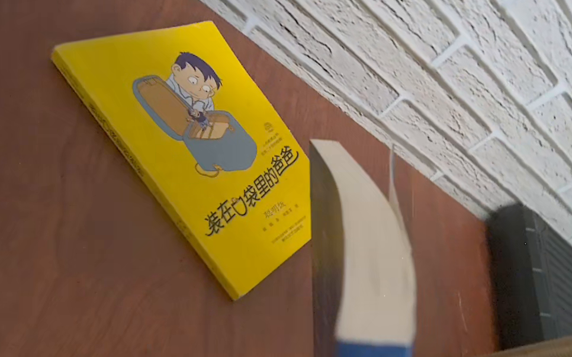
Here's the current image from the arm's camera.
(1) Is it the surface at (522, 68) or the surface at (1, 344) that's closer to the camera?
[A] the surface at (1, 344)
[B] the surface at (522, 68)
Solution: A
(2) The surface at (298, 215) vs the surface at (443, 195): is the first one nearer the camera?
[A] Yes
[B] No
Solution: A
(3) Looking at this photo, what's the depth of the surface at (16, 273)?
[A] 48.0 centimeters
[B] 85.8 centimeters
[C] 26.9 centimeters
[D] 15.0 centimeters
Solution: C
